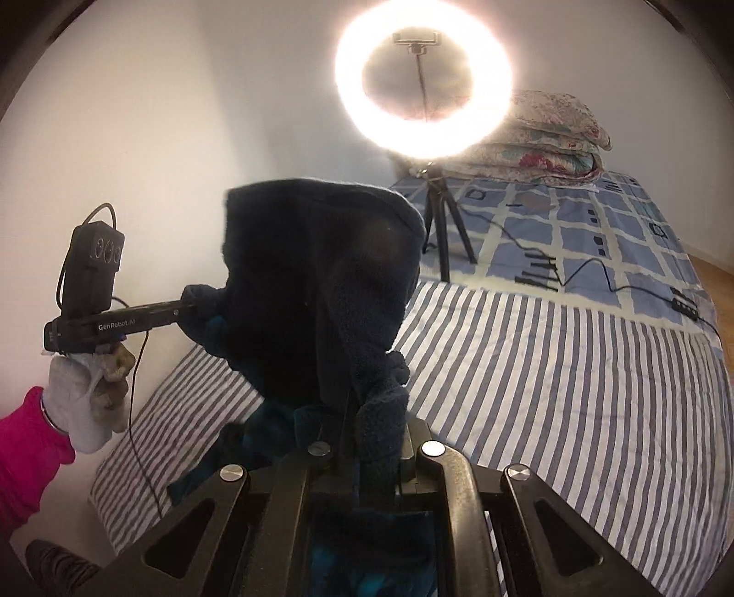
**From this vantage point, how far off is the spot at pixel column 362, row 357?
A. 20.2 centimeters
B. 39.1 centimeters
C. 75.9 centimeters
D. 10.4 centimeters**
D.

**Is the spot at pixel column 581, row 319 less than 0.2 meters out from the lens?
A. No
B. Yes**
A.

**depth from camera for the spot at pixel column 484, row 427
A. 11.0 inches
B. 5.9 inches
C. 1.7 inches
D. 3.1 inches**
A.

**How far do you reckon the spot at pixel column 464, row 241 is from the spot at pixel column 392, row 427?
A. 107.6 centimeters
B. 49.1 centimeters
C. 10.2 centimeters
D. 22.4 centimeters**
B.

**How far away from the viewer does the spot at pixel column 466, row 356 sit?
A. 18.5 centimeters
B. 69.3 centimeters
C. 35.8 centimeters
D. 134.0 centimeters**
C.

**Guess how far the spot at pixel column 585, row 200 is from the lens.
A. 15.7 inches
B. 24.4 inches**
B.

